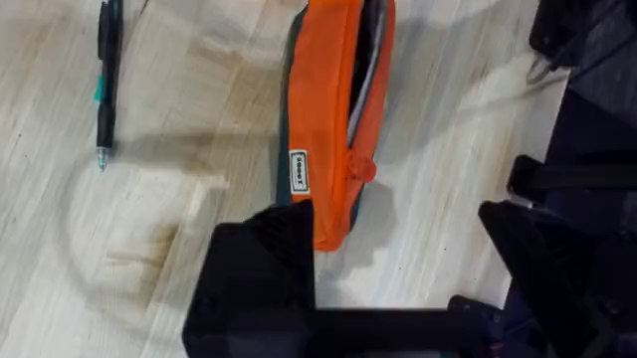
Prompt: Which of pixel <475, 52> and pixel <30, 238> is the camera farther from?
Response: pixel <475, 52>

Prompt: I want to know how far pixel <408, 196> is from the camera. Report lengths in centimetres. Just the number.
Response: 37.8

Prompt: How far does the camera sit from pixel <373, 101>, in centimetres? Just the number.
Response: 27.5

